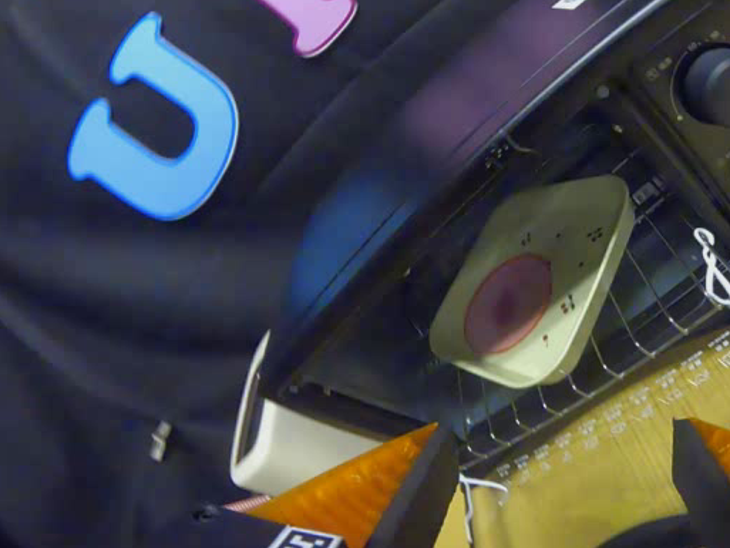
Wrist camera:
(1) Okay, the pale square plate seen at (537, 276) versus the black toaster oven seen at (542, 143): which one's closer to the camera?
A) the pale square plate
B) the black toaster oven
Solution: B) the black toaster oven
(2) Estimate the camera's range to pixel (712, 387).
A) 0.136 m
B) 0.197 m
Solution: B) 0.197 m
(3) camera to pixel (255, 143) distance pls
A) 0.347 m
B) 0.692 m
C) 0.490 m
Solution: B) 0.692 m
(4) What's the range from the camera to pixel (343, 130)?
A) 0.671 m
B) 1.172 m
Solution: A) 0.671 m
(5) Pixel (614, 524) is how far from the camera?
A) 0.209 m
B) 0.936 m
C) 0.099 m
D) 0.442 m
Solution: A) 0.209 m
